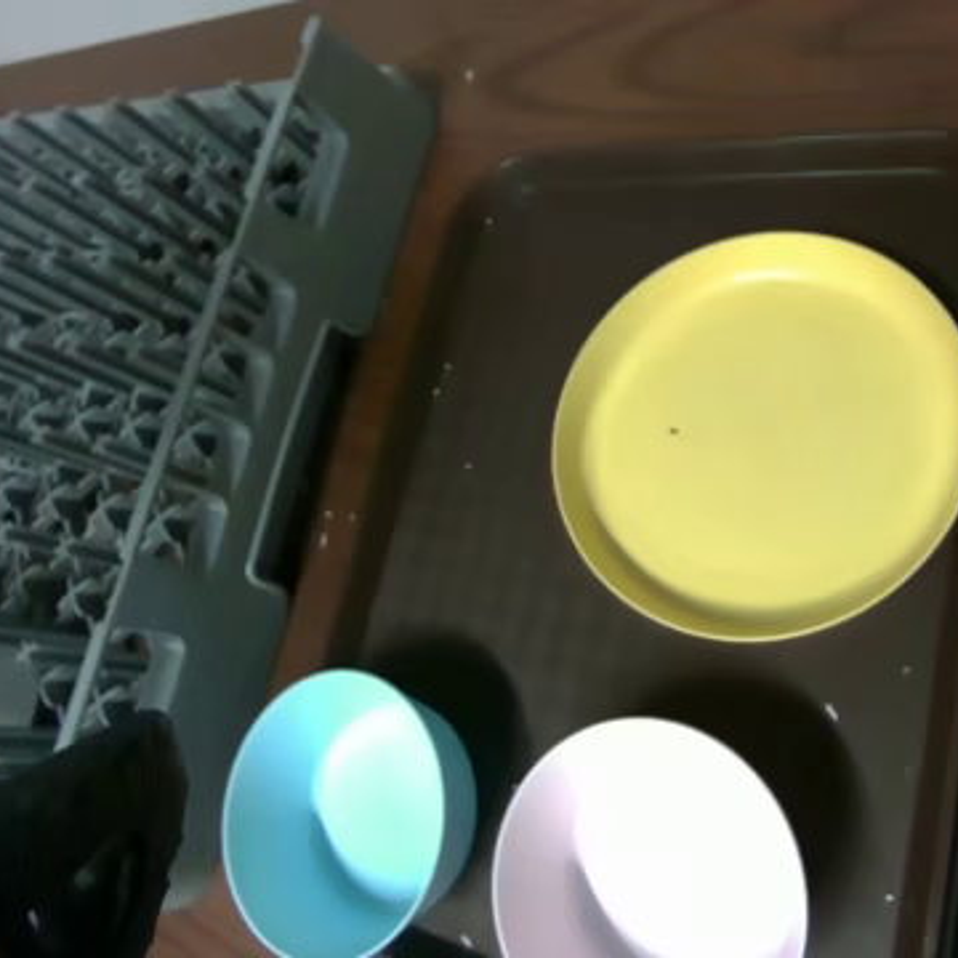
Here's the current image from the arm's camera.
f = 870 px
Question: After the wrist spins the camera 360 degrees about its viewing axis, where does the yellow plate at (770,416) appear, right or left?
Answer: right

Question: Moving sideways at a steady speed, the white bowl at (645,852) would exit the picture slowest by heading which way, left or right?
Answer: left

